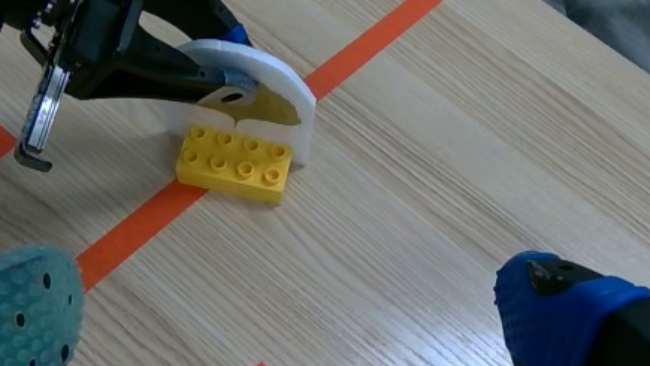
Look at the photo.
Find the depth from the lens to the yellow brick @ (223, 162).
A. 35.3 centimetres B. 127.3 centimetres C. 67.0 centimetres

A. 35.3 centimetres

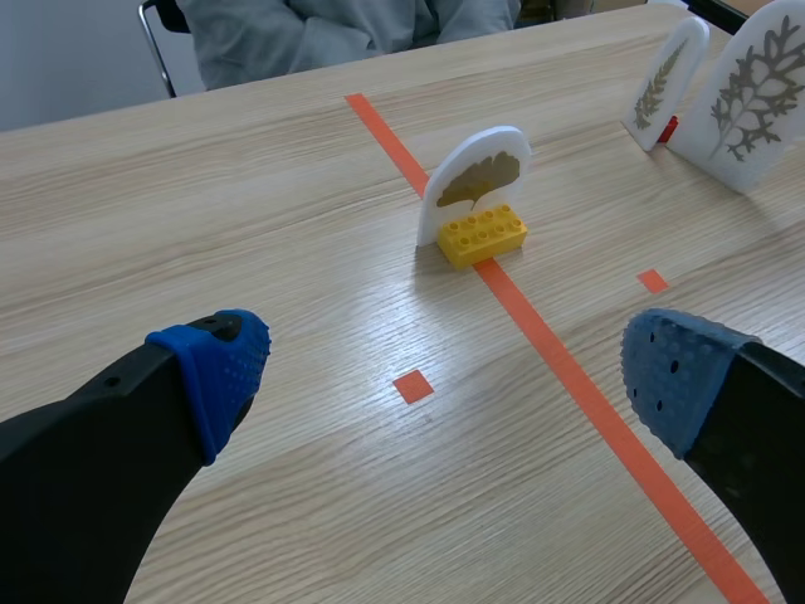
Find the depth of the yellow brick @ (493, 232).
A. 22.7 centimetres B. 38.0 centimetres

B. 38.0 centimetres

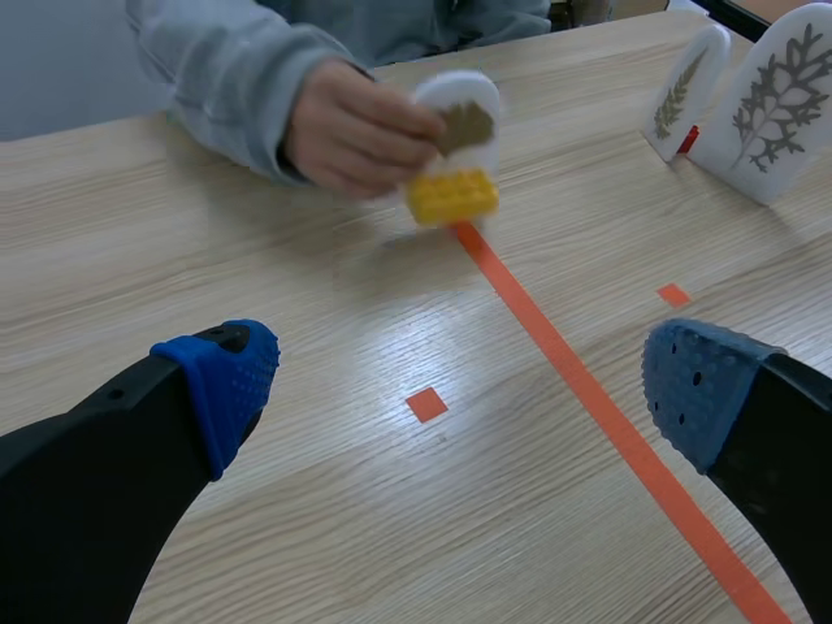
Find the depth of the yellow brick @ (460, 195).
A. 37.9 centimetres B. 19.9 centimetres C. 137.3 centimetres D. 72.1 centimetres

A. 37.9 centimetres

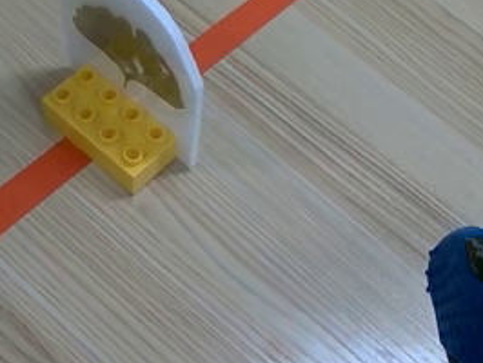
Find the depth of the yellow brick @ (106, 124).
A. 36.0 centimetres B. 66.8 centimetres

A. 36.0 centimetres

